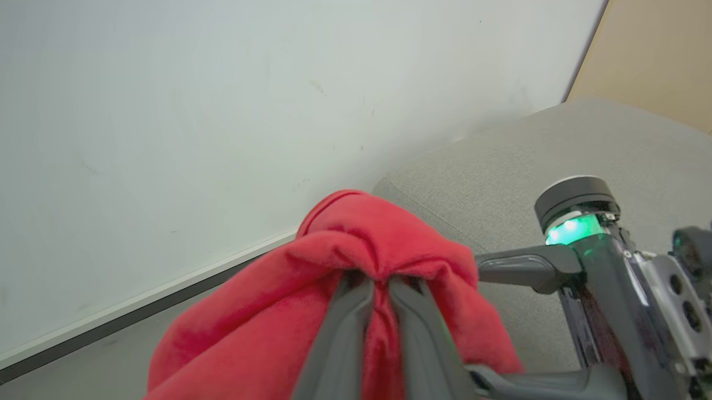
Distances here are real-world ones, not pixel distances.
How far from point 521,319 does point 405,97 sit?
0.66 metres

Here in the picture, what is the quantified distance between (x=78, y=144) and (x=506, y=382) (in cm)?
63.9

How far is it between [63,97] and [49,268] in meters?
0.30

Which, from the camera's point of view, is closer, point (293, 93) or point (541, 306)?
point (541, 306)

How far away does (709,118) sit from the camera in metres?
0.98

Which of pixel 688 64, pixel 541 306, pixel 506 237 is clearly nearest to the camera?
pixel 541 306

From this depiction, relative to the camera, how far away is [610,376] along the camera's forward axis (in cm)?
11.7

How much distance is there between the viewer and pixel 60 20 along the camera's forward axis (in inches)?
16.57

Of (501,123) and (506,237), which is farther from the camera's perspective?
(501,123)

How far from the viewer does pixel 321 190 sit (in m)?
0.85

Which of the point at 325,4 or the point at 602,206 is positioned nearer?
the point at 602,206

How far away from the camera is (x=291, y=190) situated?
797 mm

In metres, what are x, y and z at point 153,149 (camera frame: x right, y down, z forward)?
(-0.352, -0.088, 0.563)

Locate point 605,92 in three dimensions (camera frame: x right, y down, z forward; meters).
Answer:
(1.064, -0.462, 1.274)

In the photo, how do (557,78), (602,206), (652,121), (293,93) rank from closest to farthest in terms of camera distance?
(602,206) → (293,93) → (652,121) → (557,78)

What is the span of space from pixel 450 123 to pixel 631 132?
50.6cm

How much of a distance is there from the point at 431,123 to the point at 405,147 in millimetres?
121

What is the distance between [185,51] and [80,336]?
23.92 inches

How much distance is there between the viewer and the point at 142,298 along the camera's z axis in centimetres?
67.6

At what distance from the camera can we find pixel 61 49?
1.426 feet

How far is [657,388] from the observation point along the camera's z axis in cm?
10.3

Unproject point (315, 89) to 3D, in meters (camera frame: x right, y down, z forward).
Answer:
(-0.087, -0.240, 0.701)

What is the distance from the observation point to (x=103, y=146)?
0.52m
